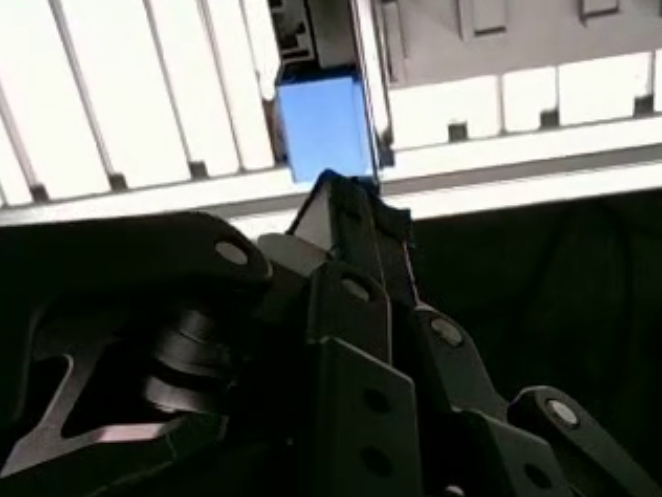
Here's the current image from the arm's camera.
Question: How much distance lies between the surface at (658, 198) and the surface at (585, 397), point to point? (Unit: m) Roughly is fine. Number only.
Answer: 0.39

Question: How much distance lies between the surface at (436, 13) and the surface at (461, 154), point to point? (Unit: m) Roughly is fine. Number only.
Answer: 0.07

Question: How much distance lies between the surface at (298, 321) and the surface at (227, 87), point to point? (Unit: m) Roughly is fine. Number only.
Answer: 0.27

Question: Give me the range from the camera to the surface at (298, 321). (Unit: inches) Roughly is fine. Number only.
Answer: 4

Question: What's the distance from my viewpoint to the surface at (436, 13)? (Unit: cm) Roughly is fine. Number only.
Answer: 34

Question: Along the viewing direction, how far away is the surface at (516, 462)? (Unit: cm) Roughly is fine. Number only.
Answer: 9

